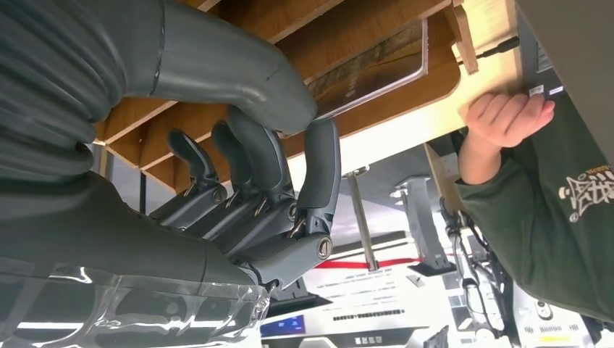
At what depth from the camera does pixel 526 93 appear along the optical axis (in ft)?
1.272

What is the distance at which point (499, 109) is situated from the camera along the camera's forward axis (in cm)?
38.3

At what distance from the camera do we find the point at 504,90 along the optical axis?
0.386 metres

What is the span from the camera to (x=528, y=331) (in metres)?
1.268

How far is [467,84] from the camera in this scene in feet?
1.180

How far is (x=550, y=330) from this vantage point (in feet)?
4.077

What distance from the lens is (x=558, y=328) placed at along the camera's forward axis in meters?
1.234
